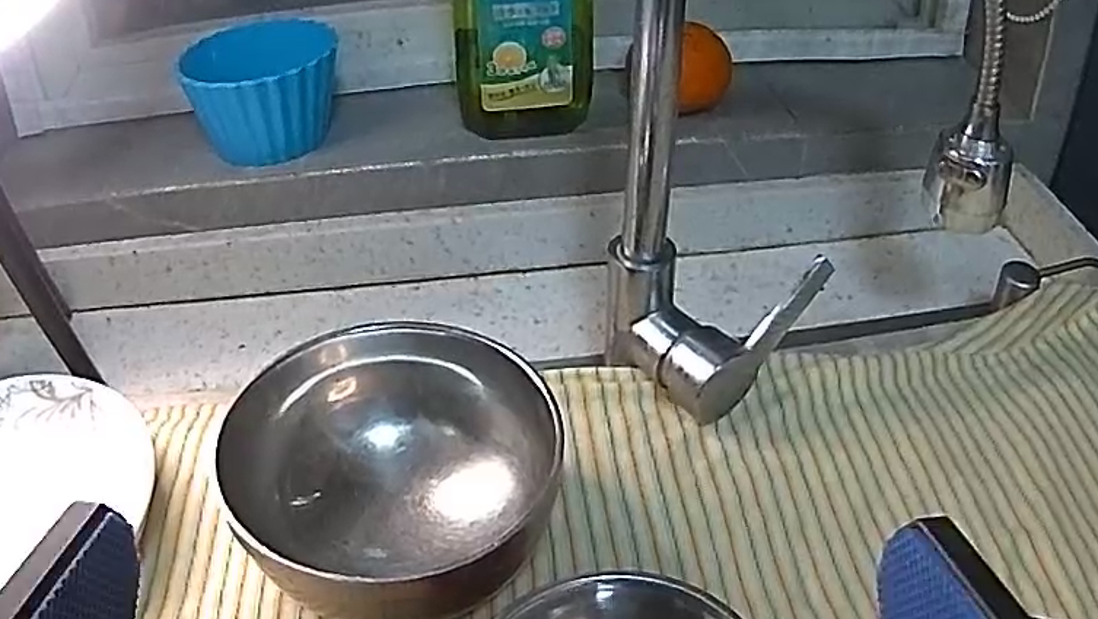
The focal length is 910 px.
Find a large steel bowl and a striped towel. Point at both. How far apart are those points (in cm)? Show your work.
Large steel bowl: pixel (388, 470), depth ≈ 38.7 cm
Striped towel: pixel (1008, 446), depth ≈ 40.7 cm
Offset across the image ≈ 31.1 cm
Depth offset = 40.7 − 38.7 = 2.0 cm
Total distance = √(offset across the image² + depth offset²) = √(31.1² + 2.0²) = 31.2 cm
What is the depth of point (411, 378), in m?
0.407
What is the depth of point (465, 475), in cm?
38.2
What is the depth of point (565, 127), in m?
0.596
